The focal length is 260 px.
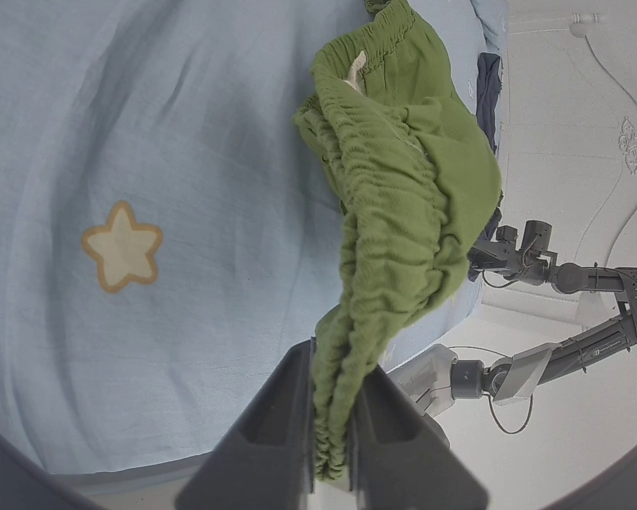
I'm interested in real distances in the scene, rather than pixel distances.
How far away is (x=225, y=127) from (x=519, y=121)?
1207 millimetres

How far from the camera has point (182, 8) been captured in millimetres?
79

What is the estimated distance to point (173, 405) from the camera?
0.127 meters

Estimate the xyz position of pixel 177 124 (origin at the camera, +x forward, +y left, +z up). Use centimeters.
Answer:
(9.9, 6.5, 5.7)

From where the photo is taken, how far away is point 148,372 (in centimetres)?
11.5

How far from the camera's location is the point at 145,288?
0.353 ft

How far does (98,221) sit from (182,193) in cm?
3.9

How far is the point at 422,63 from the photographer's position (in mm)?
161

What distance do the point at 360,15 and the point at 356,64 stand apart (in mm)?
98

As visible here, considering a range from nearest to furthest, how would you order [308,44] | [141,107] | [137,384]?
[141,107] → [137,384] → [308,44]

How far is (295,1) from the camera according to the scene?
11.7 cm

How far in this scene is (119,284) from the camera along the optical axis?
0.098m

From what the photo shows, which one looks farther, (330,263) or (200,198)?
(330,263)

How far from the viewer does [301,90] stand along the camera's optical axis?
0.469 feet

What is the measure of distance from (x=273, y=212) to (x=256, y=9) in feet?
0.396

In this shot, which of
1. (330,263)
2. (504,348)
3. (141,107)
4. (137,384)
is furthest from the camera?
(504,348)

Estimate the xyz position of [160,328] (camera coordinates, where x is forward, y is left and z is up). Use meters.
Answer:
(0.116, 0.077, -0.038)

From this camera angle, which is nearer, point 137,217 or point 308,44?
point 137,217

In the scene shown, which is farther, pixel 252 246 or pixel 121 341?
pixel 252 246

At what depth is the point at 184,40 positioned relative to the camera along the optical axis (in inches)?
3.41

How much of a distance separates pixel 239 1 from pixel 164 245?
134 mm

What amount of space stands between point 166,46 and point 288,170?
9.5 centimetres

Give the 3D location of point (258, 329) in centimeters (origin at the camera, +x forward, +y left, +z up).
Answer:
(16.3, 3.8, -4.8)
